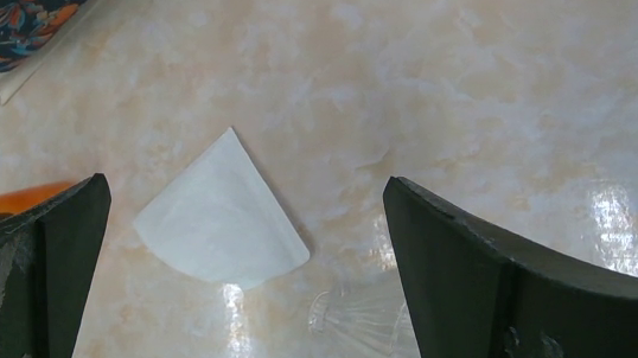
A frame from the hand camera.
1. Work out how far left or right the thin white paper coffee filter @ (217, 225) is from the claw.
Left 1.1 inches.
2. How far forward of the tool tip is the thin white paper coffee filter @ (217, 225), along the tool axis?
3.5 inches.
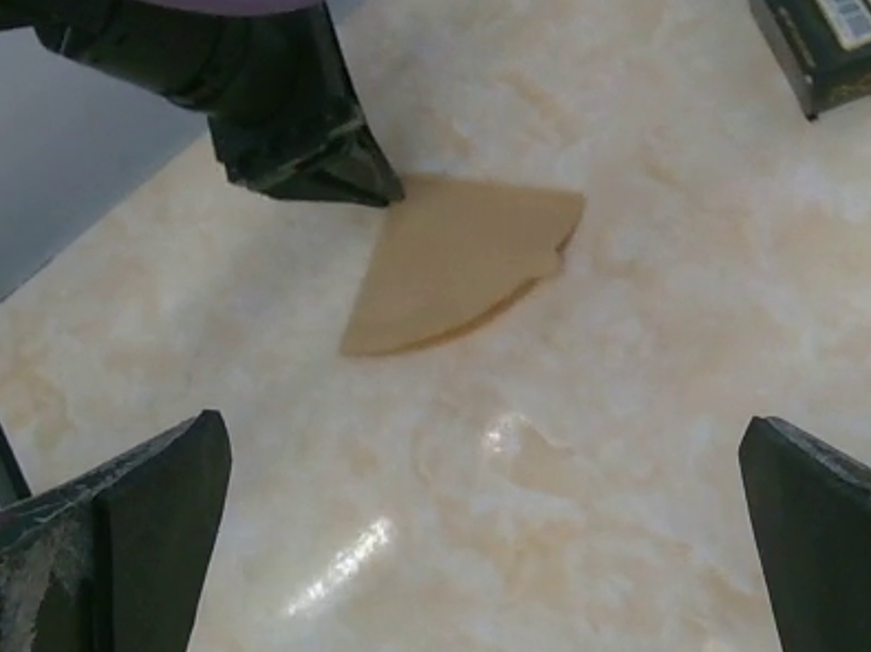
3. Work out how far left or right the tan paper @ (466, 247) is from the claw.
Left 0.7 inches.
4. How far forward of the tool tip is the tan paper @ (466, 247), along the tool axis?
10.3 inches.
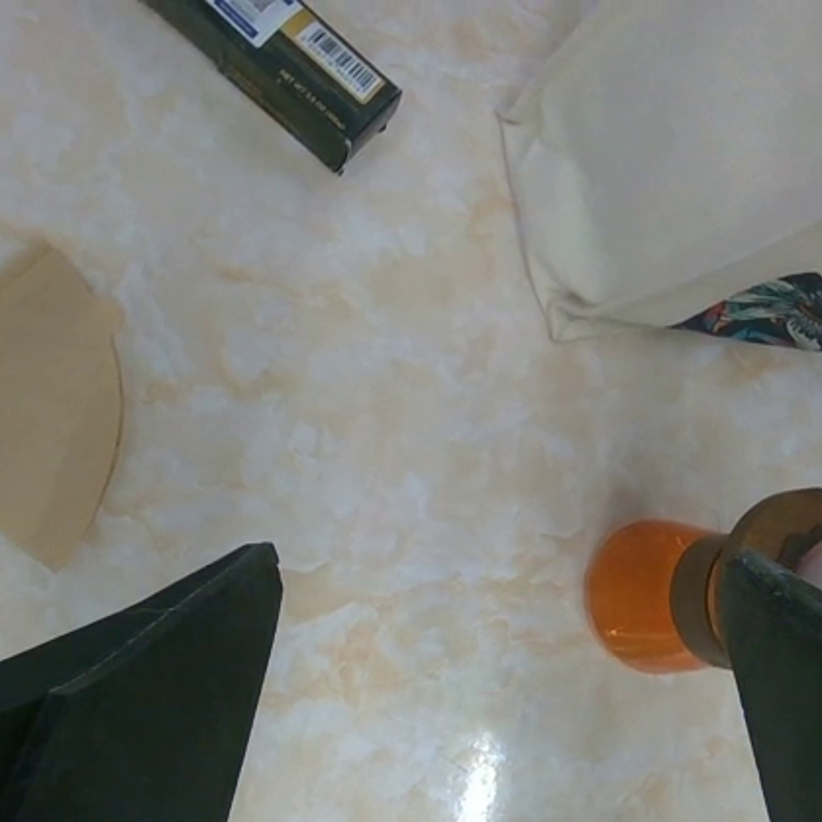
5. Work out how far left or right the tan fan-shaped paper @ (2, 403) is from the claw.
Left 9.0 inches.
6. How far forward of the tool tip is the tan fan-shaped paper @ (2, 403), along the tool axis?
6.6 inches.
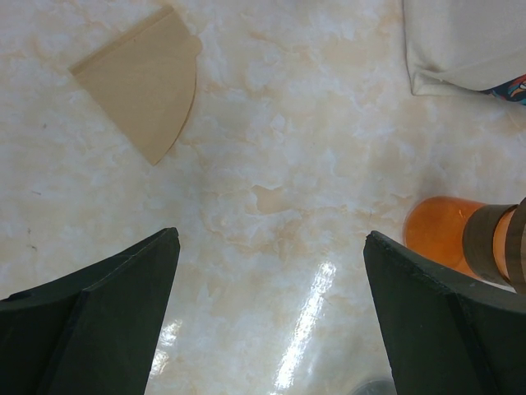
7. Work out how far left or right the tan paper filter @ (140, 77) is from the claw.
Left 4.9 inches.
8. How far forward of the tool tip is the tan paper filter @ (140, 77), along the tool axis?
7.9 inches.
